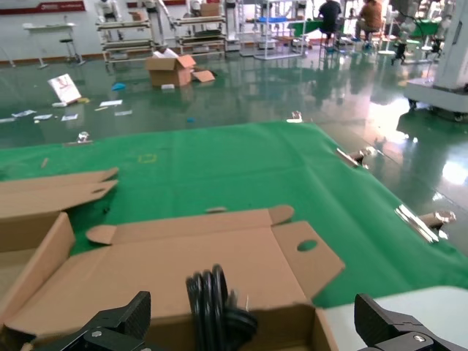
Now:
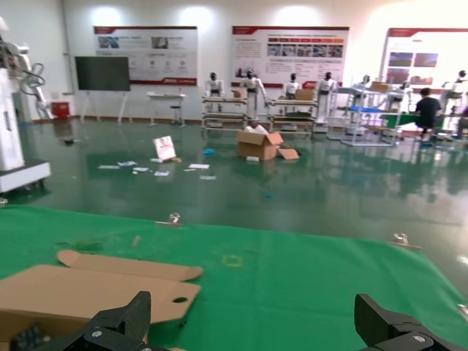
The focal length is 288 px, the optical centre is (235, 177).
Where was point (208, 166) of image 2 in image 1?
[121, 101]
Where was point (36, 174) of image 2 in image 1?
out of view
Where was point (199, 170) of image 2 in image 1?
[112, 106]
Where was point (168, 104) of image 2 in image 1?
[56, 37]
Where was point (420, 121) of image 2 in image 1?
[323, 27]
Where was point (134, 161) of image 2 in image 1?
[32, 110]
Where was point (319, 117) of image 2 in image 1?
[230, 34]
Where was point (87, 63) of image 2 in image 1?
out of view
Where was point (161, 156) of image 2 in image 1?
[64, 98]
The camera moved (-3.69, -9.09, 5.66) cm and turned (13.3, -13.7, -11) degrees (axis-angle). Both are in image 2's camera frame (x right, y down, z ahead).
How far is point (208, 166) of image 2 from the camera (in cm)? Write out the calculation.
In image 1: (121, 101)
Lens distortion: small
Without the rotation = (121, 101) rotated by (-13.3, 13.7, 11) degrees = (206, 160)
Parallax in y = 160 - 166 = -6 px, too small to triangulate
Estimated depth ≈ 396.2 cm
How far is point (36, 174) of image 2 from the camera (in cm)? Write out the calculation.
In image 1: out of view, so can't triangulate
Estimated depth ≈ 275.6 cm
